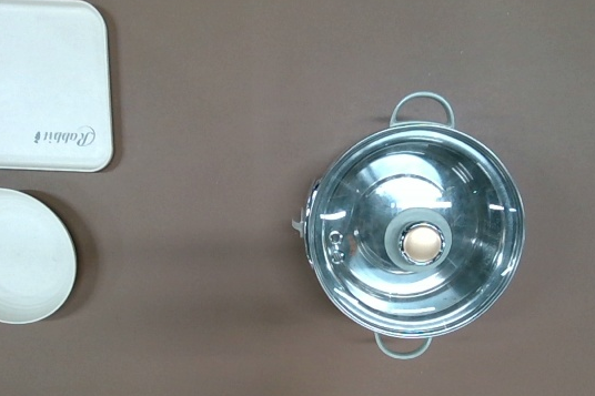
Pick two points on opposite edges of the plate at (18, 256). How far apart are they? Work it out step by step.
True size ≈ 19.0 cm
Edge pixels: (28, 195), (28, 323)
Size in pixels = 323 − 195 = 128 px
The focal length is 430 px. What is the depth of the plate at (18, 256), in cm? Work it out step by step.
Distance = focal length × true size / size in pixels = 430 × 19.0 / 128 = 63.8 cm
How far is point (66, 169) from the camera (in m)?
0.604
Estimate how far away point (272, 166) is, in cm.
60.1
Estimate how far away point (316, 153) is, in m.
0.596
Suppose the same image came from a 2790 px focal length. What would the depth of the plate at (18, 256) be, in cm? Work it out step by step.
Distance = focal length × true size / size in pixels = 2790 × 19.0 / 128 = 414.1 cm
